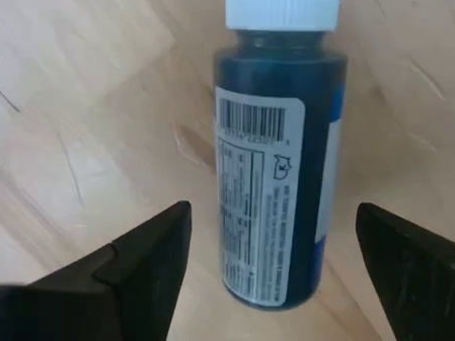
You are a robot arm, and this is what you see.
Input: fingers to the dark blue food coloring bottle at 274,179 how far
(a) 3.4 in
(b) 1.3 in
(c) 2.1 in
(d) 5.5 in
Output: b
